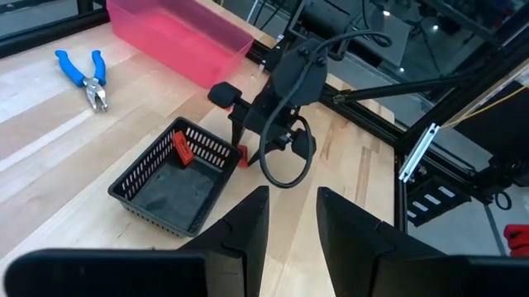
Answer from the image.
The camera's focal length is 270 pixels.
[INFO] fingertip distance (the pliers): 0.45 metres.
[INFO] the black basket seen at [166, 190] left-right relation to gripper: Left.
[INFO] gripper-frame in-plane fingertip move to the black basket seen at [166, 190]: Left 0.16 metres, down 0.13 metres.
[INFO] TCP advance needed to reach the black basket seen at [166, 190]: 0.24 metres.
